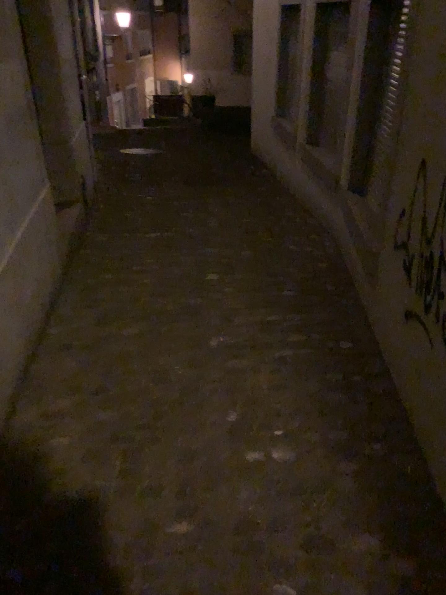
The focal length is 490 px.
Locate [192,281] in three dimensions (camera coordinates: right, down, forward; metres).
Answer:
(-0.19, -0.06, 3.27)

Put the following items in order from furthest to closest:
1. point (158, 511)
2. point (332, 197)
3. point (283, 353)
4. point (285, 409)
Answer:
point (332, 197), point (283, 353), point (285, 409), point (158, 511)

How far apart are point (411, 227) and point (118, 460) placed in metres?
1.52

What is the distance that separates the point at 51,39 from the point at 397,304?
3.27 meters

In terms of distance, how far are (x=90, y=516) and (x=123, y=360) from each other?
915 mm

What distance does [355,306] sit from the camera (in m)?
2.84

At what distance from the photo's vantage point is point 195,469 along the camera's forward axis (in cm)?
176

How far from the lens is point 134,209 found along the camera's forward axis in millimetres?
4844

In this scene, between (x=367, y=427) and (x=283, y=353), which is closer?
(x=367, y=427)

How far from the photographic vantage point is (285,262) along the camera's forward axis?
139 inches

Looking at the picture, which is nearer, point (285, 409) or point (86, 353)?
point (285, 409)

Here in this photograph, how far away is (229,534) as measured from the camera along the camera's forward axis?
1.51 m

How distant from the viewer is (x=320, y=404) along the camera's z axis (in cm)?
206

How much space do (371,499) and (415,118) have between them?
1.48 m

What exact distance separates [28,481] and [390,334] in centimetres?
153

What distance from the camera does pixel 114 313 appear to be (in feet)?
9.31

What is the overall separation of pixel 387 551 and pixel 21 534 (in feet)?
3.62

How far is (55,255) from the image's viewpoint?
3.09 m

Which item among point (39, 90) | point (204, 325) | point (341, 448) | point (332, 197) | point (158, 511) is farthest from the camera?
point (332, 197)

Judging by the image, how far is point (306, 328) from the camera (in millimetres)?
2658

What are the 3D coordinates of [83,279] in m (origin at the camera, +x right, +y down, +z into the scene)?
(-0.92, -0.08, 3.30)

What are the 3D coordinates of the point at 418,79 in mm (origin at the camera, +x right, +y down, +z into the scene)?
(788, -851, 1984)

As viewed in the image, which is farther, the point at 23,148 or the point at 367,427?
the point at 23,148
